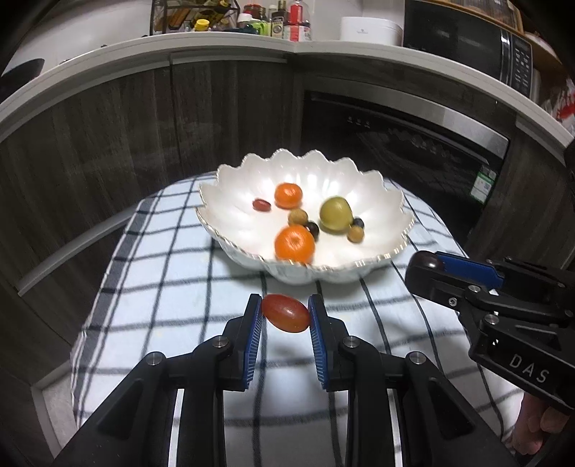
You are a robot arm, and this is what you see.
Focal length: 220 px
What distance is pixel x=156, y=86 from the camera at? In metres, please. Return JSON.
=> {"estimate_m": 0.321}
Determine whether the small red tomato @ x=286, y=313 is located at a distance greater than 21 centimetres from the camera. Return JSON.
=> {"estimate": false}
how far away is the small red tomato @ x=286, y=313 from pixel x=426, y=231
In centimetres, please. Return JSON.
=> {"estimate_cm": 32.5}
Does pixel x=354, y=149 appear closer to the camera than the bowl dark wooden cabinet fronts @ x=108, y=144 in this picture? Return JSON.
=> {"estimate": false}
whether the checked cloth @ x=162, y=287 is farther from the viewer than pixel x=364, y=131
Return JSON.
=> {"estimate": false}
